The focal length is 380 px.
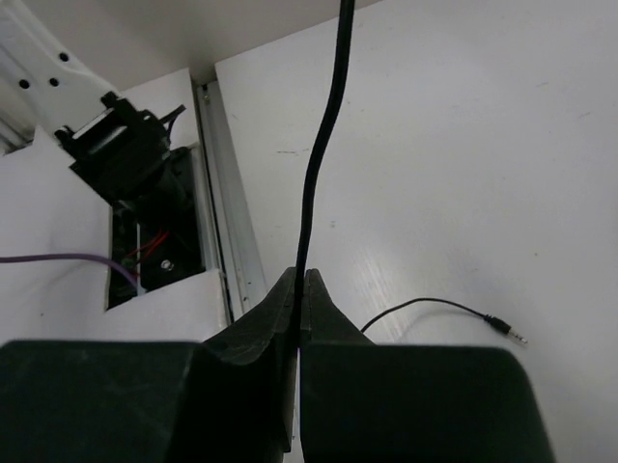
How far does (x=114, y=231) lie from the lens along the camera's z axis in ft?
1.485

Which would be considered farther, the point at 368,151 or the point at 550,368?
the point at 368,151

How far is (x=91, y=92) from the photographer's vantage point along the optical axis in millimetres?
306

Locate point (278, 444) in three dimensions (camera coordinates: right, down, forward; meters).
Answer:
(-0.008, 0.043, 0.074)

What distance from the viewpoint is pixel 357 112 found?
0.480 m

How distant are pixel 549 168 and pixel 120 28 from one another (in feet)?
1.914

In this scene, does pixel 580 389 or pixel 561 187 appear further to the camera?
pixel 561 187

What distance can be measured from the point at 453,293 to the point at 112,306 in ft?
1.114

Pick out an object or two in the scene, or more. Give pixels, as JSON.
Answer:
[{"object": "cable", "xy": [323, 145]}]

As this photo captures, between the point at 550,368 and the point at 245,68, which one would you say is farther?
the point at 245,68

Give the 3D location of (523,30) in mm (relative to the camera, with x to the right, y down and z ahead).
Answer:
(276, -265, 500)

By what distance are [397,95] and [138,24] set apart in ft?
1.258

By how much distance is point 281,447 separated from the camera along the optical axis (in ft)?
0.245

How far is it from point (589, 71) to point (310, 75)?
346 millimetres

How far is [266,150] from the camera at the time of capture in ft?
1.563

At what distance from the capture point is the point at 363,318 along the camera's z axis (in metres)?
0.333

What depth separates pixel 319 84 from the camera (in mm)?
528

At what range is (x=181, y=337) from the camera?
1.153 ft
